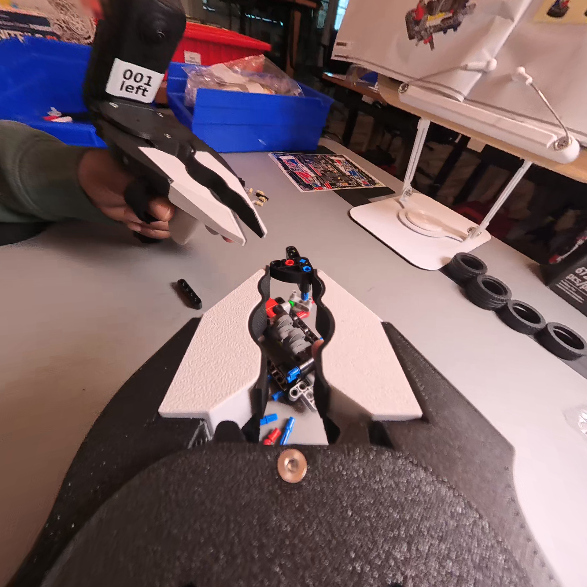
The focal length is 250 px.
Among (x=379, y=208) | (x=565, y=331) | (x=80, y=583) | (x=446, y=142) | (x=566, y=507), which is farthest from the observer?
(x=446, y=142)

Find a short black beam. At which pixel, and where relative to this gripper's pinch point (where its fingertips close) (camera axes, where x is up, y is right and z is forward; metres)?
(189,293), offset (-0.015, -0.100, 0.084)

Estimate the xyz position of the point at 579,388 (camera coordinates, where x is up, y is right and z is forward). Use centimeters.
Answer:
(-9.5, 28.5, 24.6)

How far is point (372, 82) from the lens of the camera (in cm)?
191.6

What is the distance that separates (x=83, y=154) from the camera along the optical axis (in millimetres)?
219

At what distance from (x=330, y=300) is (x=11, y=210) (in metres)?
0.333

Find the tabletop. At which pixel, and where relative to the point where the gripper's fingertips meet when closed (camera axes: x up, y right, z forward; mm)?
[79,317], offset (-35, -183, 58)

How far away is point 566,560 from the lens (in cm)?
15.4

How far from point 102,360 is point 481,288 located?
39.1cm

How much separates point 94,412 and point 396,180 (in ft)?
2.055

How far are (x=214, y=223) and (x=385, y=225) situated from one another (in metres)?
0.304

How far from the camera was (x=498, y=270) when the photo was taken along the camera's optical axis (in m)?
0.369

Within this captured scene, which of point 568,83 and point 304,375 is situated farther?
point 568,83

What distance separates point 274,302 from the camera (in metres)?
0.225

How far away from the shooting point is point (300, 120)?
51.3 centimetres

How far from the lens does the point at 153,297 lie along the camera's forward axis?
0.237 m

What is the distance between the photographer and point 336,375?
73 mm

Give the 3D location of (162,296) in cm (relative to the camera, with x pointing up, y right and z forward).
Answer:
(-0.3, -12.7, 24.0)

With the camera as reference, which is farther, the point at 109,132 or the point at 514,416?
the point at 514,416
